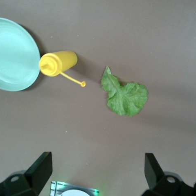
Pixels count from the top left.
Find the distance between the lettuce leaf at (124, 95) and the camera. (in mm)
476 millimetres
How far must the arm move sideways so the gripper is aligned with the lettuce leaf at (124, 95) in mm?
right 55 millimetres
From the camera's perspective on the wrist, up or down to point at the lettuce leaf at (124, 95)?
up
